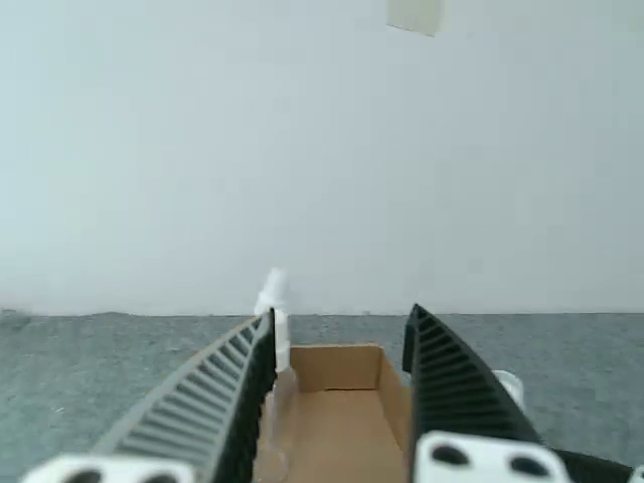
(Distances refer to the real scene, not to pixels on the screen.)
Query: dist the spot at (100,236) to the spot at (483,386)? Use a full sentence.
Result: The vector from the spot at (100,236) to the spot at (483,386) has a length of 49.6 cm.
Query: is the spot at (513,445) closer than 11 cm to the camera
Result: Yes.
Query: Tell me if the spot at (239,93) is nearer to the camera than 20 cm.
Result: No.
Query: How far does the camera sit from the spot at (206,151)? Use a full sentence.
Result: From the viewpoint of this photo, the spot at (206,151) is 48.8 cm away.
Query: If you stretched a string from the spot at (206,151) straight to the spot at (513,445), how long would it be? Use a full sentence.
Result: Going straight from the spot at (206,151) to the spot at (513,445) covers 46.1 cm.
